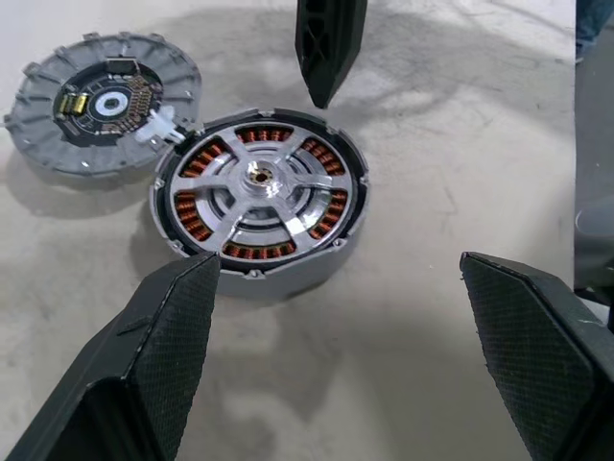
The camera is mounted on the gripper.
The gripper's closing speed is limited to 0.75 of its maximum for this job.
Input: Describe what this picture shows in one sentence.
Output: An opened round motor with copper windings sits on a pale surface beside its detached grey cover, with black gripper fingers reaching into view.
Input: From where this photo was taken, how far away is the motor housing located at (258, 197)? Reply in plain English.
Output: Relative to the camera, the motor housing located at (258, 197) sits at a depth of 0.153 meters.
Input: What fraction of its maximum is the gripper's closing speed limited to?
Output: The closing speed is limited to 0.75 of its maximum.
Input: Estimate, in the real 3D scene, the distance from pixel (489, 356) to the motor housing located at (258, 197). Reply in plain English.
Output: Straight-line distance, pixel (489, 356) to the motor housing located at (258, 197): 0.099 meters.
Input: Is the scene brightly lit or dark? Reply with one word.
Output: Bright
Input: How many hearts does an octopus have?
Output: An octopus has three hearts.
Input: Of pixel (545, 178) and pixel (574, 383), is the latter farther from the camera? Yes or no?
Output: no
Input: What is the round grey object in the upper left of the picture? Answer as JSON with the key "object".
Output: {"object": "detached round cover with a circuit board"}
